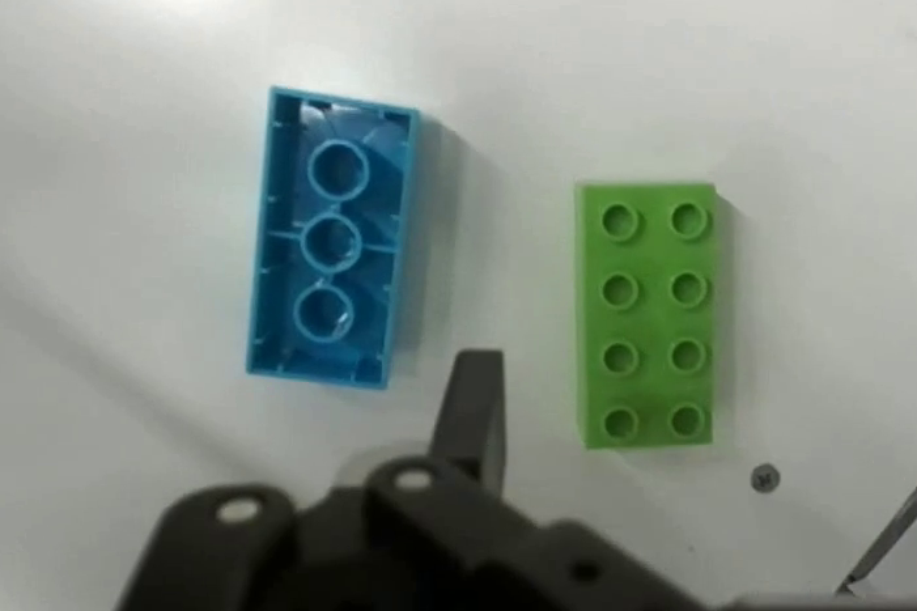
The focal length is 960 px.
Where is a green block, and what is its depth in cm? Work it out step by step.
Location: (648, 246)
Edges: (647, 185), (647, 446)
Size in pixels = 446 - 185 = 261 px
Real size ≈ 6.4 cm
Depth = focal length * real size / size in pixels = 960 * 6.4 / 261 = 23.5 cm
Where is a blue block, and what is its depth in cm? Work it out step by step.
Location: (339, 141)
Edges: (313, 380), (346, 99)
Size in pixels = sqrt((346 - 313)^2 + (380 - 99)^2) = 283 px
Real size ≈ 6.5 cm
Depth = focal length * real size / size in pixels = 960 * 6.5 / 283 = 22.0 cm
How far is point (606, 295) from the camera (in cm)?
22.9
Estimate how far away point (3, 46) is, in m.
0.220
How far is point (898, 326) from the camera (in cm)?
25.7
